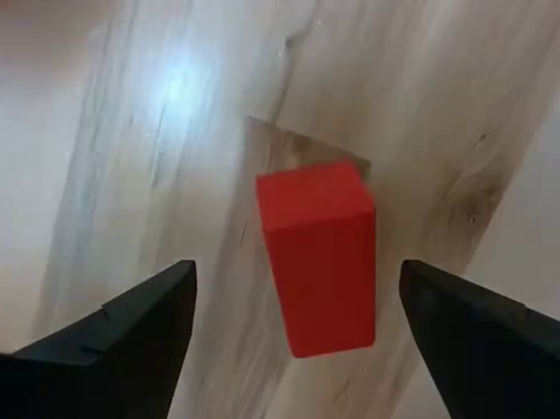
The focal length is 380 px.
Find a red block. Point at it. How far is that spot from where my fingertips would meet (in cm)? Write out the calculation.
Where the fingertips would meet: pixel (297, 282), depth ≈ 11.0 cm
Red block: pixel (317, 260), depth ≈ 9.8 cm
Forward = object depth - fingertip depth = 9.8 - 11.0 = -1.2 cm
Right of the fingertips ≈ 0.4 cm
Down from the fingertips ≈ -0.8 cm
Distance = √(forward² + right² + down²) = √((-1.2)² + 0.4² + (-0.8)²) = 1.5 cm
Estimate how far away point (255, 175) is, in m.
0.119
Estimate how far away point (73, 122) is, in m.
0.114
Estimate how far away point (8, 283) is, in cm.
12.7
